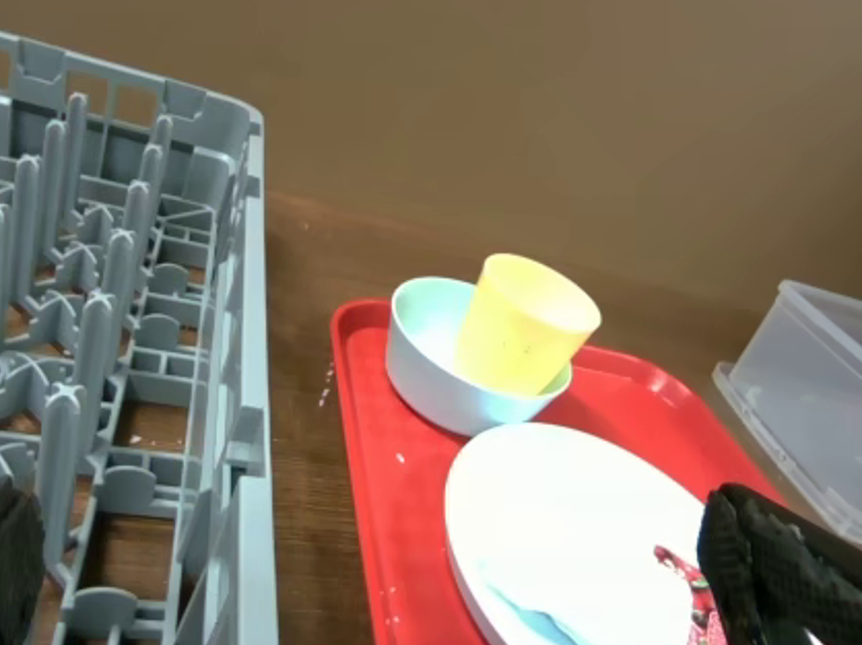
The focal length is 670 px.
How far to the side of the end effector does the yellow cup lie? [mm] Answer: Roughly 88 millimeters right for the yellow cup.
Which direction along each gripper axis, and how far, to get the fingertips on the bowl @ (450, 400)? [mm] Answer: Shift 44 millimeters right, 152 millimeters down and 240 millimeters forward.
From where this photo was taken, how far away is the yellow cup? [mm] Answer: I'd estimate 367 millimeters.
